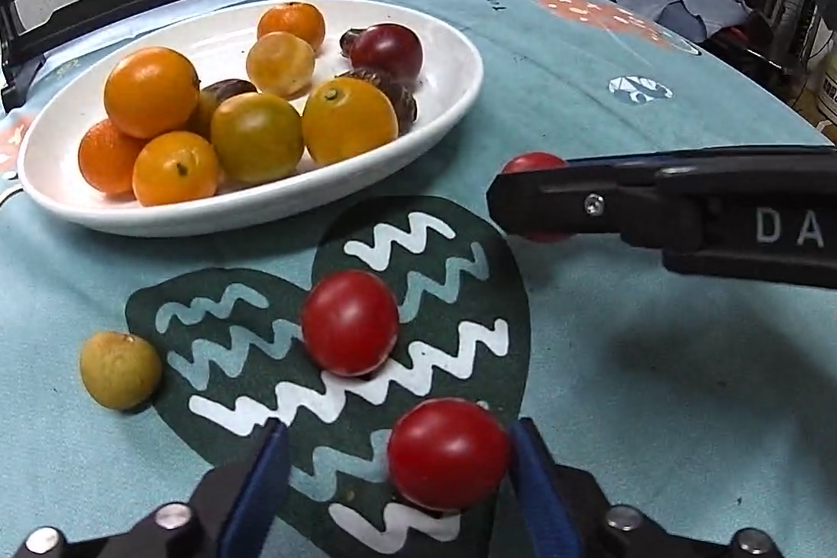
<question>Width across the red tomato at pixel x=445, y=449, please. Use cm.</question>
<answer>It's about 3.0 cm across.</answer>
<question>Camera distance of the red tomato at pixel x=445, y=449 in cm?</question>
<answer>Somewhere near 10.6 cm.</answer>
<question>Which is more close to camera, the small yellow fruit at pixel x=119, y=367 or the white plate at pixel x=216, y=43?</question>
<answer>the small yellow fruit</answer>
